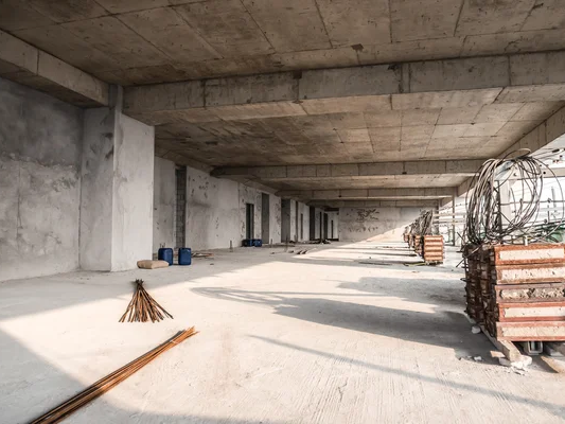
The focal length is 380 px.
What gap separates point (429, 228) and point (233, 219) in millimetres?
10958

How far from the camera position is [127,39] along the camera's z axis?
23.5ft

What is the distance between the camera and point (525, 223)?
4542 millimetres

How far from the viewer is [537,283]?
3598mm

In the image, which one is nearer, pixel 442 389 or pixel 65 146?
pixel 442 389

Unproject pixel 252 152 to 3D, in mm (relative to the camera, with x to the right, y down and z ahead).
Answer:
(-1253, -2537, 16310)

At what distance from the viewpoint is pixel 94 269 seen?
31.4 feet

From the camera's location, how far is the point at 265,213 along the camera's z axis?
28.7m

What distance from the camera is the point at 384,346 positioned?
379 cm

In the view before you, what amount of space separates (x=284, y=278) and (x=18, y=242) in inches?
226

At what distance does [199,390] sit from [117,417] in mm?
568

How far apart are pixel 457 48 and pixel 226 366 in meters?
7.18

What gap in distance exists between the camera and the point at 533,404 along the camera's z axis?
2.54 meters

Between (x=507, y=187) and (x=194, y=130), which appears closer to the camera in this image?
(x=507, y=187)

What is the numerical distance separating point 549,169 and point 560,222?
1.22 metres

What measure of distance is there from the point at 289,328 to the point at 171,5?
16.9 ft

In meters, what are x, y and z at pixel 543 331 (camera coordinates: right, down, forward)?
(2.38, 1.09, 3.49)

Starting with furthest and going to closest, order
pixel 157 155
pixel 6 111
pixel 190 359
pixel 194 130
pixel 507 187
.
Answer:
pixel 157 155 → pixel 194 130 → pixel 6 111 → pixel 507 187 → pixel 190 359

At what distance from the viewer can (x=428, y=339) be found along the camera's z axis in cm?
403

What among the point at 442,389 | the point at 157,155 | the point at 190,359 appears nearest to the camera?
the point at 442,389

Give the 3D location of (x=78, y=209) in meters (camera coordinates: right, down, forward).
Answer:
(-5.11, -0.07, 9.72)

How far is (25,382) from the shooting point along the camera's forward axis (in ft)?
9.39

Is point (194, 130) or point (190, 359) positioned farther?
point (194, 130)
